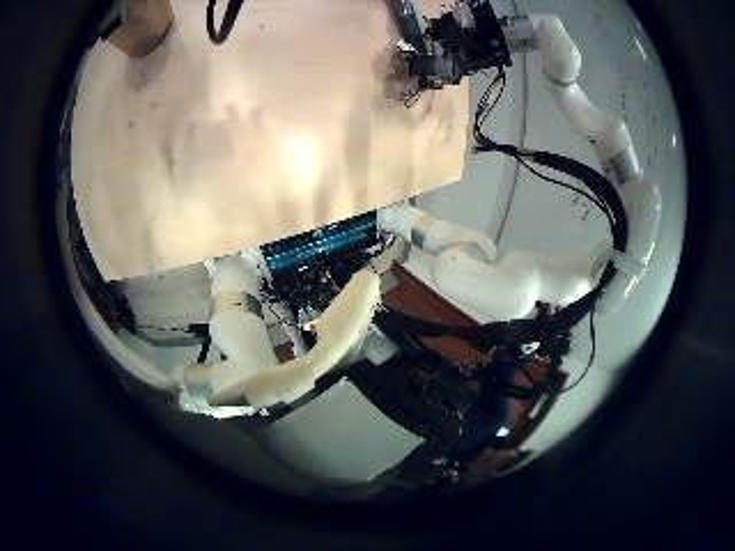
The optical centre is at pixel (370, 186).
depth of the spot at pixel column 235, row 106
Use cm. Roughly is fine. Close to 21 cm.
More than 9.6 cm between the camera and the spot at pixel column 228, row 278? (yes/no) Yes
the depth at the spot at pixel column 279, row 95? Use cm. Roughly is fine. The camera is 25 cm from the spot at pixel column 279, row 95.
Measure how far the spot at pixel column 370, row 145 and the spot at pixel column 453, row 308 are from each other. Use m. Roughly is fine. ~1.52 m
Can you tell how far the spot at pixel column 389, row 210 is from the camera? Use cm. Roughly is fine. I'd say 50 cm.
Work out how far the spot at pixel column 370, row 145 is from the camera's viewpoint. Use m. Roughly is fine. It's about 0.38 m away.
